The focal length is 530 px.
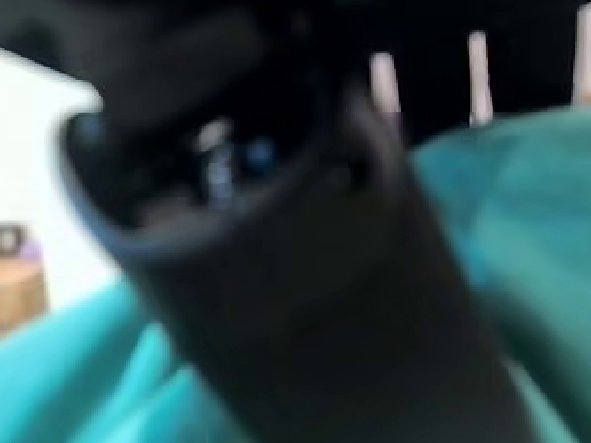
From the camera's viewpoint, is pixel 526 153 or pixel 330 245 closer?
pixel 330 245

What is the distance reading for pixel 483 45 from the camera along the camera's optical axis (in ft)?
0.34

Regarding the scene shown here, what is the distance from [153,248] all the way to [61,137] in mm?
21

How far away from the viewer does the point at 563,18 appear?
95 mm

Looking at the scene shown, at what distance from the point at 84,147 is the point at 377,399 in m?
0.05

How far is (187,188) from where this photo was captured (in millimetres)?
62

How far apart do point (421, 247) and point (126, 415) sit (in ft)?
0.17

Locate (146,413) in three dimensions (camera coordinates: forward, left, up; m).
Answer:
(0.080, 0.021, -0.027)

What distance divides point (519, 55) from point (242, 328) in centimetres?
7.8

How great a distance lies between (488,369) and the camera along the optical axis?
0.07 metres

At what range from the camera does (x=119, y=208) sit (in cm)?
6.2

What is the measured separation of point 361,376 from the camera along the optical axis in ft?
0.21

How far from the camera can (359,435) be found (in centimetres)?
6.9

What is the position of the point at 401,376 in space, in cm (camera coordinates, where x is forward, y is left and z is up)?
(6.5, -1.2, -1.8)

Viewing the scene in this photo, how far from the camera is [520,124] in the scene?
95 mm

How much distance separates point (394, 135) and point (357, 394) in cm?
3.1

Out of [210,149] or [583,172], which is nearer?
[210,149]

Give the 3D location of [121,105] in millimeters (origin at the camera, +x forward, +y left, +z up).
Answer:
(61, 20, 13)

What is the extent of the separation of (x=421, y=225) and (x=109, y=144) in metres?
0.04

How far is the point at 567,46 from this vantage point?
0.330 ft

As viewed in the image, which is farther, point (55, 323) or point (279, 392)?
point (55, 323)
